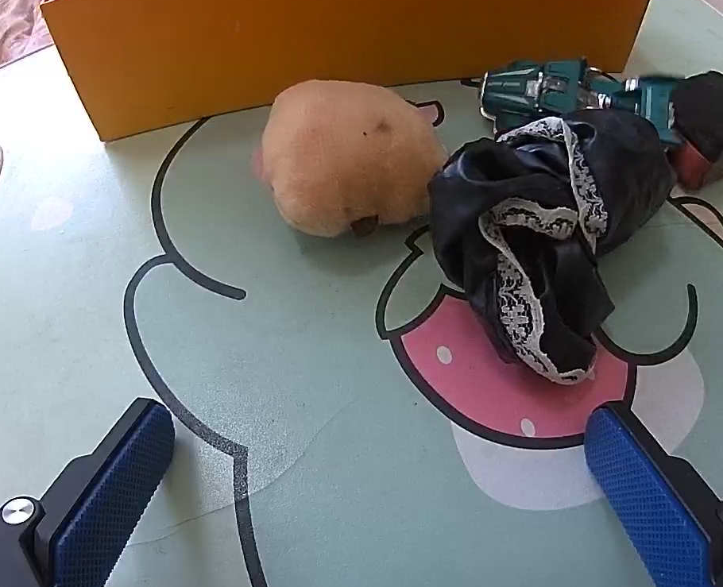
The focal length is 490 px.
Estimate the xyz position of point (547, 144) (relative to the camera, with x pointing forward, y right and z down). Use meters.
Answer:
(0.112, 0.047, -0.037)

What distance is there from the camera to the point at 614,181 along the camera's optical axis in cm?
10.9

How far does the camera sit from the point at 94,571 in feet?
0.227

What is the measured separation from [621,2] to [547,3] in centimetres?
3.7

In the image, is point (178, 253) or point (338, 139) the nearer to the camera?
point (338, 139)

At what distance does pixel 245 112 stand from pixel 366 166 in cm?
8.1

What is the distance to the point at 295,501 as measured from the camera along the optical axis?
0.108 metres

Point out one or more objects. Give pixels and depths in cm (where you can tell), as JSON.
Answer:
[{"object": "orange box", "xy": [349, 28], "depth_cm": 15.5}, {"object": "teal toy car", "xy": [563, 92], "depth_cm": 14.5}, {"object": "black lace-trimmed cloth", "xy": [547, 219]}, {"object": "mint cartoon table", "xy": [63, 370], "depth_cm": 12.5}, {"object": "tan plush toy", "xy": [349, 164], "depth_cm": 12.3}]

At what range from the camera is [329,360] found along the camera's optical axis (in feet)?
0.417

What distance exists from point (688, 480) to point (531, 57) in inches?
6.72

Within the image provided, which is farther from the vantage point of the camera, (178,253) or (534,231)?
(178,253)

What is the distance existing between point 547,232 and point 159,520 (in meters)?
0.116

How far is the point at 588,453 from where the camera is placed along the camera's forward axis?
10.9 centimetres

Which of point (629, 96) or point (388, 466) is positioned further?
point (629, 96)

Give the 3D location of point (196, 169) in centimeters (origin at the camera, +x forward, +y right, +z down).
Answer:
(16.4, -5.9, -4.4)

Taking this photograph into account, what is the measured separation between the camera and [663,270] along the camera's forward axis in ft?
0.457

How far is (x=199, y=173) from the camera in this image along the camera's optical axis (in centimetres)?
16.3

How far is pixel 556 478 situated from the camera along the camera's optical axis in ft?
0.356
